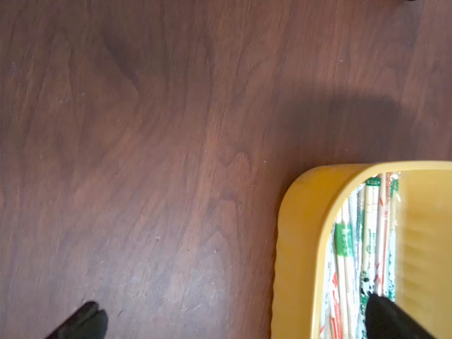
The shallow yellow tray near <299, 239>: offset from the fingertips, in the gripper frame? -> right by 39 millimeters, then down by 43 millimeters, then forward by 73 millimeters
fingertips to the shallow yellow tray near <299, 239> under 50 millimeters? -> no
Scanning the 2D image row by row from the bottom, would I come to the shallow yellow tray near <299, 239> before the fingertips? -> no
